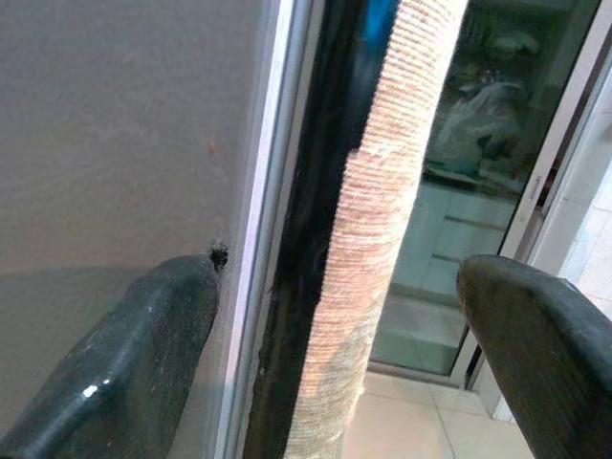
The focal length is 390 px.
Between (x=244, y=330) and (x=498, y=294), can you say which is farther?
(x=244, y=330)

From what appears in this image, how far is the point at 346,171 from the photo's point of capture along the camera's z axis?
0.087 meters

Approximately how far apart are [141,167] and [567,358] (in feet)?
0.315

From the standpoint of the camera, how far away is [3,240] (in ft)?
0.342

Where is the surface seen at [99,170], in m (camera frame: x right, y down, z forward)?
(-0.052, -0.014, 0.096)

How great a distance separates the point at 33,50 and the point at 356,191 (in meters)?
0.080

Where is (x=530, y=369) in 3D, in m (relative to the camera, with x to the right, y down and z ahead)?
(0.041, 0.027, 0.073)

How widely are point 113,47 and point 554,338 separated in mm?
105

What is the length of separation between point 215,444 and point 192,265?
2.69 inches

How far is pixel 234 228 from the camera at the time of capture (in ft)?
0.325

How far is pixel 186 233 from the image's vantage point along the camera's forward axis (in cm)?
10.1

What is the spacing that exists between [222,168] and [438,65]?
5.8 cm

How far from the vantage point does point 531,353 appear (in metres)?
0.072

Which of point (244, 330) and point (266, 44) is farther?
point (244, 330)

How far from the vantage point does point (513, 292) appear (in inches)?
2.96

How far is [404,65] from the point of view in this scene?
0.084m

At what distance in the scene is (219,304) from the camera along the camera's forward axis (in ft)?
0.349

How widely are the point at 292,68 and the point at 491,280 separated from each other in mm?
62

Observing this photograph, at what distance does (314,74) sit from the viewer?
0.081 m

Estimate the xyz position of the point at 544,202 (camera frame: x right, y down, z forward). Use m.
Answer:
(0.748, -0.084, 1.239)
